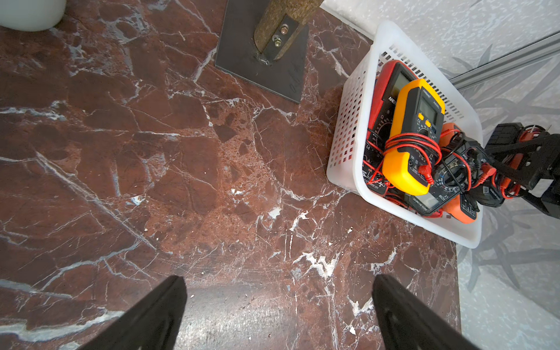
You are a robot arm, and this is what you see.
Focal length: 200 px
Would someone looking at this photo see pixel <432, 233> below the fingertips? no
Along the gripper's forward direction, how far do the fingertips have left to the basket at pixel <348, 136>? 22.3 cm
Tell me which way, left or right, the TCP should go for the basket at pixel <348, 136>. right
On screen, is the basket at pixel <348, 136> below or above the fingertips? above
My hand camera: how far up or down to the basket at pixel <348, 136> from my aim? up: 0.2 cm
